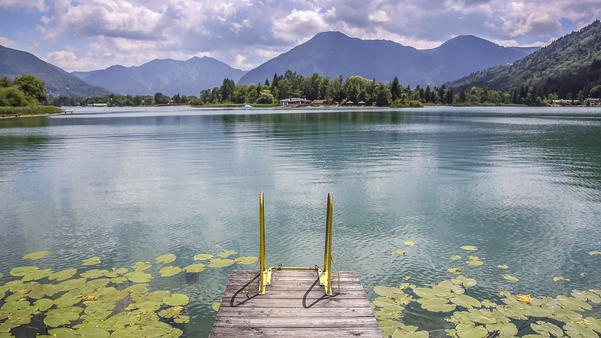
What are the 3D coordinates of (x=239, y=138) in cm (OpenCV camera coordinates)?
(-670, -331, 3694)

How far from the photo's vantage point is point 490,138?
3688 centimetres

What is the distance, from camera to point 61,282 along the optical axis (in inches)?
284

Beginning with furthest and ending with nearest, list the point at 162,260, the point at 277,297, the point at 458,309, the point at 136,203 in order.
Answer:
the point at 136,203 → the point at 162,260 → the point at 458,309 → the point at 277,297

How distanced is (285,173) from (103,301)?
1303cm

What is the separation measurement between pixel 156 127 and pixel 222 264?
5124 cm

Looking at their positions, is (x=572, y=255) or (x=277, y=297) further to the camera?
(x=572, y=255)

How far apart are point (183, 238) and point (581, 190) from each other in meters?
17.0

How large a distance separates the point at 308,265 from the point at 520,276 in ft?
15.8

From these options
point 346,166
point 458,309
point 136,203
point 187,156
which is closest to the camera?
point 458,309

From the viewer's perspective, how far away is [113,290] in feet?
22.3

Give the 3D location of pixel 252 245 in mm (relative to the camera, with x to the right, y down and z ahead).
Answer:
(-1372, 2171, 9570)

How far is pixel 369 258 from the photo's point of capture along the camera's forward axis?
867 cm

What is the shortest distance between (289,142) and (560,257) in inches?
1058

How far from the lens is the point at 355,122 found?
6419 cm

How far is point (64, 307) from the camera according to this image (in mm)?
6172

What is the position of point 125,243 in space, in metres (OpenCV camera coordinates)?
(-5.01, 2.13, 9.67)

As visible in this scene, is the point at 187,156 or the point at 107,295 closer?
the point at 107,295

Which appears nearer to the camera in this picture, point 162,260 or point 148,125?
point 162,260

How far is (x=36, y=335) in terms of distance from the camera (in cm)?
557

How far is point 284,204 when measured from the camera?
13336 mm

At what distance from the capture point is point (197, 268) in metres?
7.99

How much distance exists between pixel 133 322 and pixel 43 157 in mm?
25256
